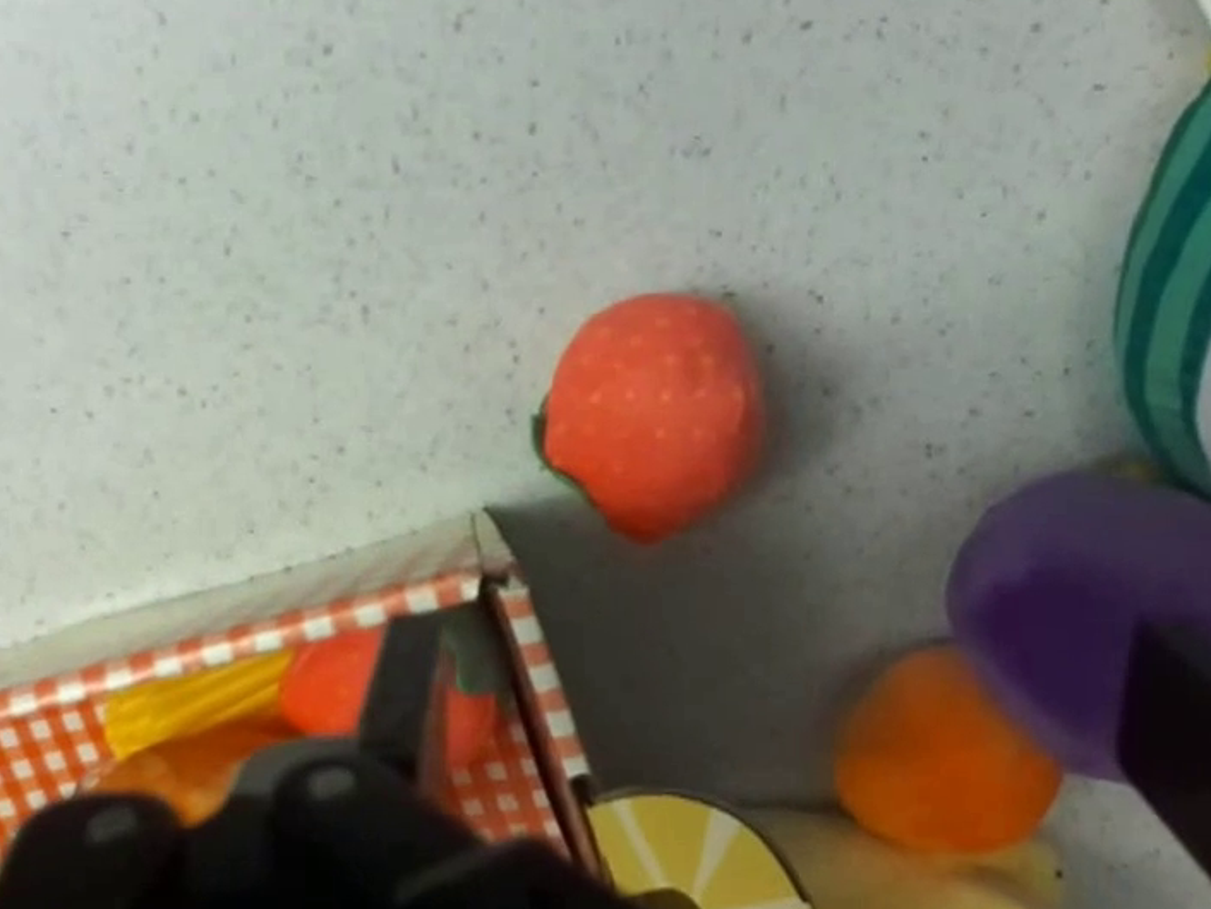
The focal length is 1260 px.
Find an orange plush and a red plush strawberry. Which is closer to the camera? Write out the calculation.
Orange plush: at (947, 779), depth: about 31.2 cm
Red plush strawberry: at (650, 410), depth: about 28.2 cm
Depths: 28.2 < 31.2
Answer: red plush strawberry
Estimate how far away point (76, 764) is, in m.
0.371
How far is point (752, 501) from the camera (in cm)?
33.4
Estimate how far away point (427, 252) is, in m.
0.317
